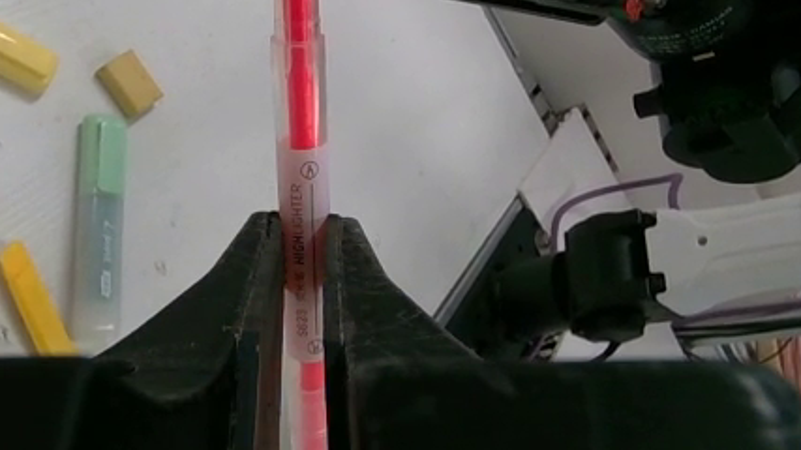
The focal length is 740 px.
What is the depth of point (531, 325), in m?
0.58
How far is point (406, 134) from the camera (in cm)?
59.4
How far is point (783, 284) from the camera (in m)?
0.45
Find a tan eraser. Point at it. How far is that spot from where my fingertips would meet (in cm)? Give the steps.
Where the fingertips would meet: pixel (310, 229), depth ≈ 14.9 cm
Tan eraser: pixel (128, 81), depth ≈ 40.7 cm
Ahead = object depth − fingertip depth = 40.7 − 14.9 = 25.8 cm
Right of the fingertips ≈ -11.1 cm
Down from the fingertips ≈ -5.4 cm
Straight-line distance = √(ahead² + right² + down²) = √(25.8² + (-11.1)² + (-5.4)²) = 28.6 cm
